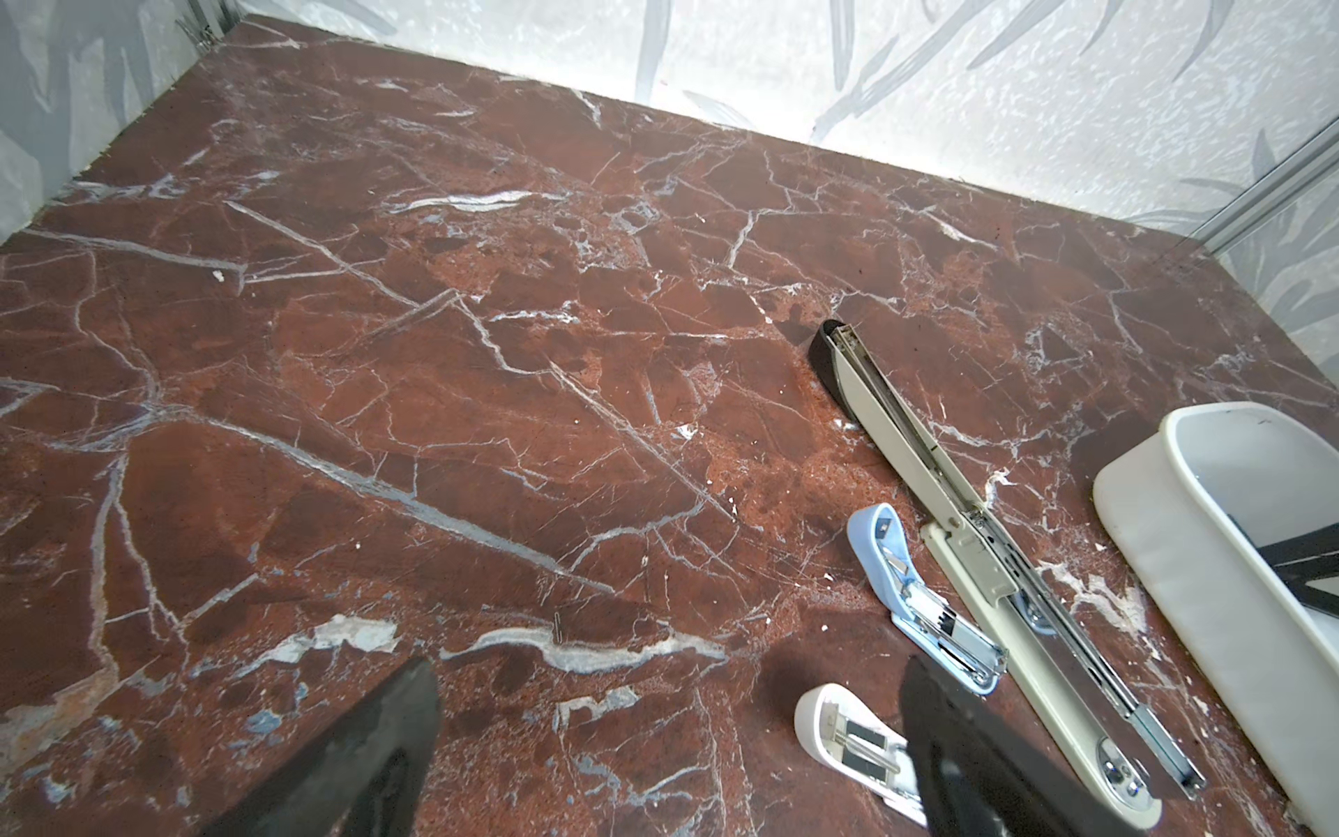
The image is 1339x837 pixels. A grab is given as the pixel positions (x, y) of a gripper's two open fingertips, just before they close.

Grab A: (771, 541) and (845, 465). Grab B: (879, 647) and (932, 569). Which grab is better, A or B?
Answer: B

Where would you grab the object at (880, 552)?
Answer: [[870, 632], [923, 568]]

